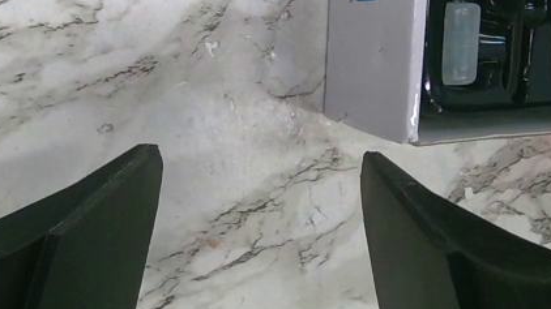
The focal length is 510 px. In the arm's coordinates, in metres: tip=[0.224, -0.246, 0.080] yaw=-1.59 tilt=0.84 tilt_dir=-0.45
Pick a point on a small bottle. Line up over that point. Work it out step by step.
Small bottle: at (461, 34)
Spot straight below the gripper: (193, 126)
Error right in the picture ≈ 0.088 m
Error up in the picture ≈ 0.037 m
Picture right, in the arm's axes = (cos(yaw), sin(yaw)) = (cos(-1.59), sin(-1.59)) = (-0.019, -1.000)
Picture up, in the arm's axes = (-sin(yaw), cos(yaw)) = (1.000, -0.019)
Move = error right × picture right + error up × picture up = 0.088 × (-0.019, -1.000) + 0.037 × (1.000, -0.019) = (0.035, -0.089) m
New position = tip + move = (0.224, -0.246) + (0.035, -0.089) = (0.259, -0.335) m
Distance to move = √(0.035² + (-0.089)²) = 0.096 m
Lined up already (within 0.02 m)? 0.096 ≥ 0.02, so no
